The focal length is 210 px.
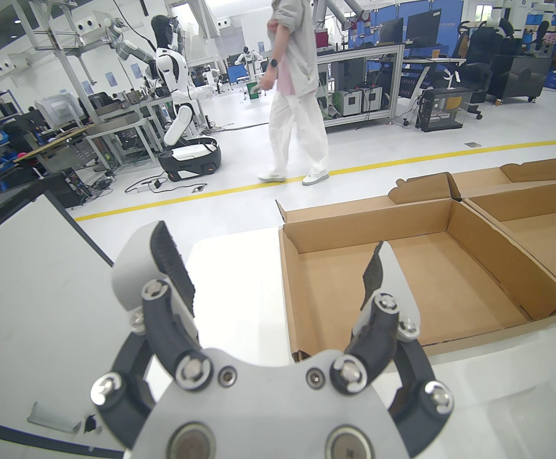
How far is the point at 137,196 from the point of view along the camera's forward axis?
242.1 centimetres

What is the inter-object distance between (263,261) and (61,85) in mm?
5005

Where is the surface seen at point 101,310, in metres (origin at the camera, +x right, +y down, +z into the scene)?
(-0.388, 0.179, 0.456)

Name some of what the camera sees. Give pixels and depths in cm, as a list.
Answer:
- cardboard box (451, 278): 30.8 cm

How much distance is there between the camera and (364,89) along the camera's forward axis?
8.451ft

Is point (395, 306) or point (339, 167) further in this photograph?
point (339, 167)

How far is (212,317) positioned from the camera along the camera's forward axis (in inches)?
13.65

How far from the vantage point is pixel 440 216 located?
37.0 cm

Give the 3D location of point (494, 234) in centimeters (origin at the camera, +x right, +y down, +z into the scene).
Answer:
(33.0, 0.4, 28.4)

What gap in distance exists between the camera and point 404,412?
0.062 meters

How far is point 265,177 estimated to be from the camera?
2117 millimetres

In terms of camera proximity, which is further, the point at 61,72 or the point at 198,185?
the point at 61,72

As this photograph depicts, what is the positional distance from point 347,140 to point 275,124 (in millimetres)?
1268

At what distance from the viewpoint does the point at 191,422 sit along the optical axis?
0.052 meters

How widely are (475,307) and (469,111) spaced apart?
12.485ft

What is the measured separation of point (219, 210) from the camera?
1.870m

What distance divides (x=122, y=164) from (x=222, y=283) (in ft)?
13.384

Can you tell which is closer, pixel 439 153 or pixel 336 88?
pixel 439 153
